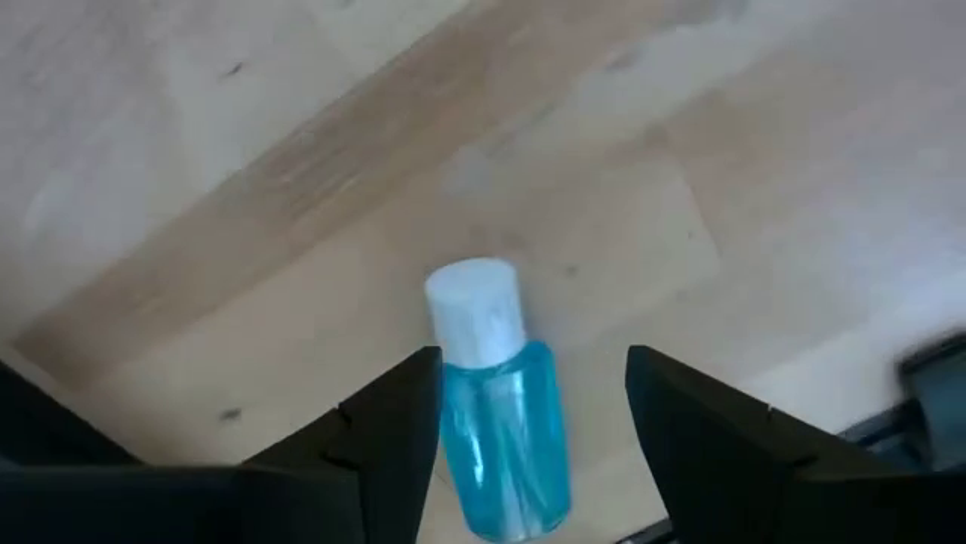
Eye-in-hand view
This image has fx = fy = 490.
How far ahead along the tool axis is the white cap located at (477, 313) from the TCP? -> 24 millimeters.
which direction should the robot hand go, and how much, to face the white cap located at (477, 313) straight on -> Left: 13 millimeters, then up: 1 millimeter.
